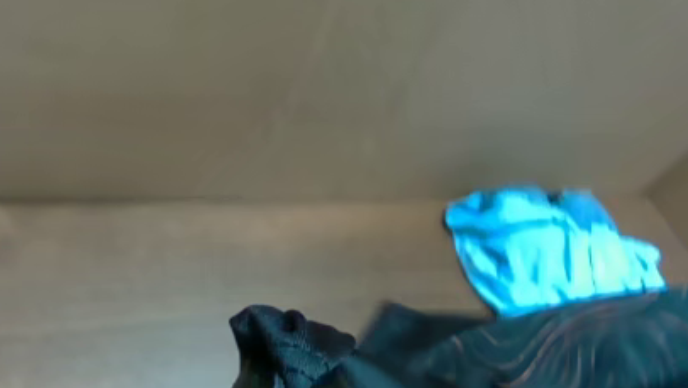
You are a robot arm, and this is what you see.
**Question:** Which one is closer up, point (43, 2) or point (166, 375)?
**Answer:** point (43, 2)

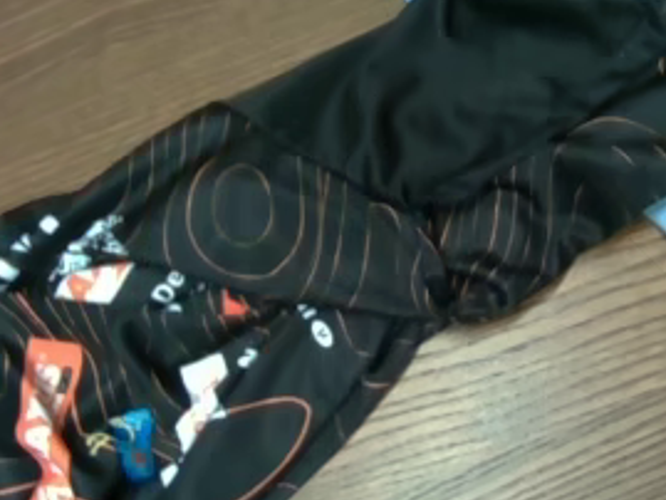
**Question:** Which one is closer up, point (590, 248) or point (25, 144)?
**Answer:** point (590, 248)

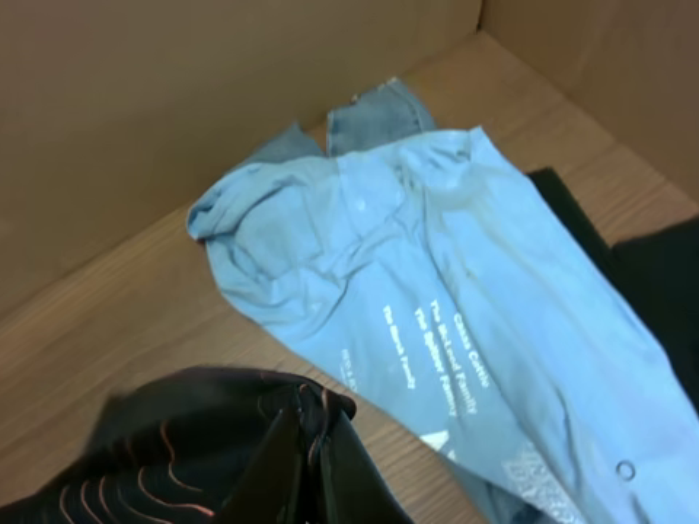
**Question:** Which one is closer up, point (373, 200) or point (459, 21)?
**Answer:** point (373, 200)

